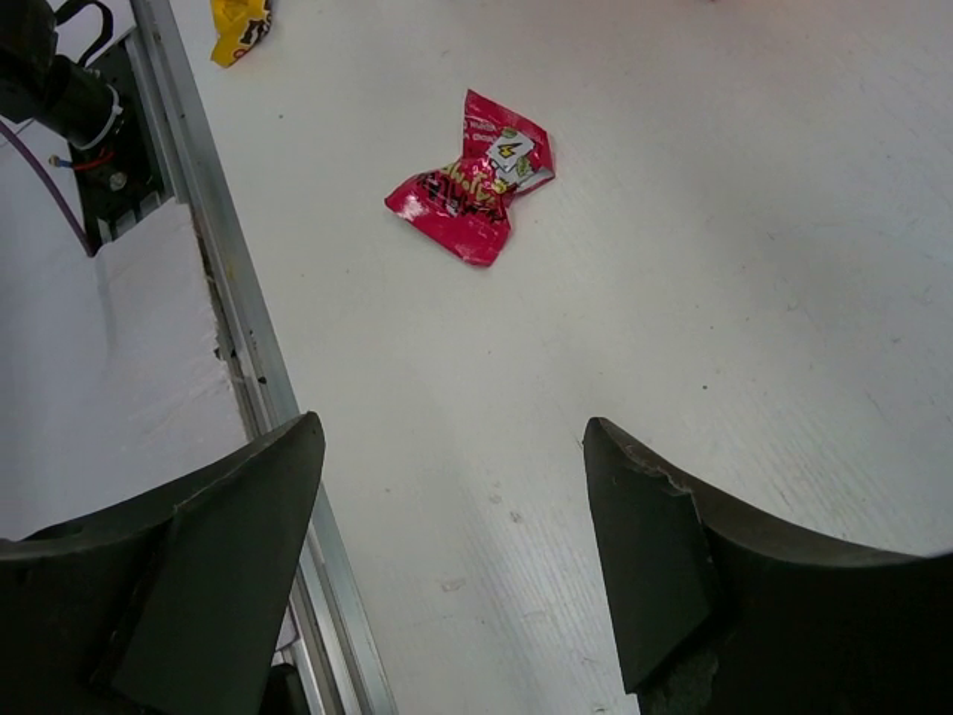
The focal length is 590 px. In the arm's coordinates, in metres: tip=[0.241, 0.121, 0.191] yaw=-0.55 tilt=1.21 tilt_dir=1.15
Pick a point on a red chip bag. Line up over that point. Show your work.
Red chip bag: pixel (457, 201)
Spot straight below the gripper: (578, 492)
Offset right in the image: about -0.066 m
Offset up in the image: about 0.182 m
Image right, in the arm's axes = (cos(yaw), sin(yaw)) = (cos(-0.55), sin(-0.55)) = (0.853, -0.523)
Image up, in the arm's axes = (-sin(yaw), cos(yaw)) = (0.523, 0.853)
Move = offset right * image right + offset up * image up = -0.066 * (0.853, -0.523) + 0.182 * (0.523, 0.853) = (0.039, 0.190) m
New position = tip + move = (0.241, 0.121) + (0.039, 0.190) = (0.280, 0.311) m
Distance to move = sqrt(0.039^2 + 0.190^2) = 0.194 m
Lined up before the move (within 0.02 m)? 0.194 >= 0.02, so no
